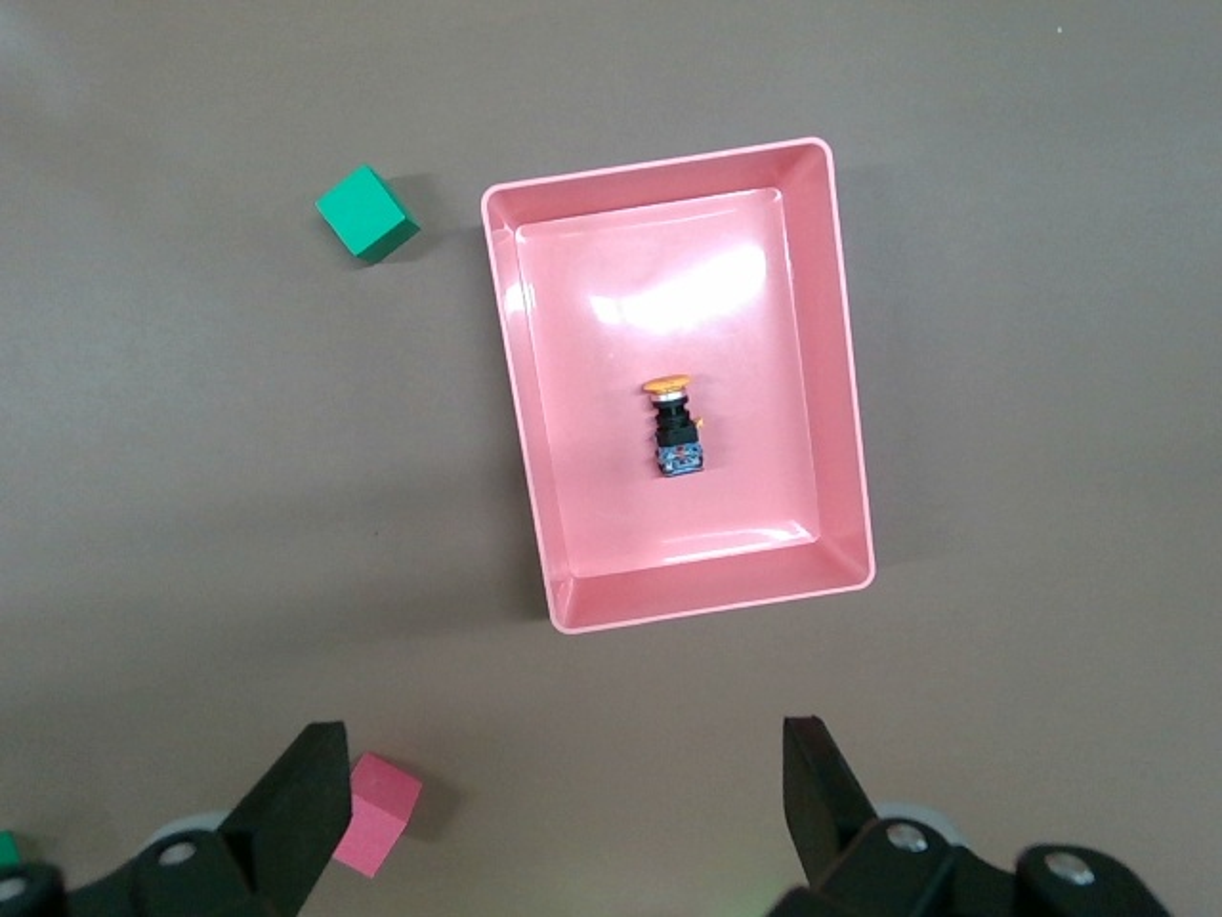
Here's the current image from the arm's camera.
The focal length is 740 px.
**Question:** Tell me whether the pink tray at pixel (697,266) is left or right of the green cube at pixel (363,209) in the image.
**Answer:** right

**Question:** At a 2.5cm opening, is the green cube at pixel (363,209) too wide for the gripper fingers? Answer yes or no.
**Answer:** yes

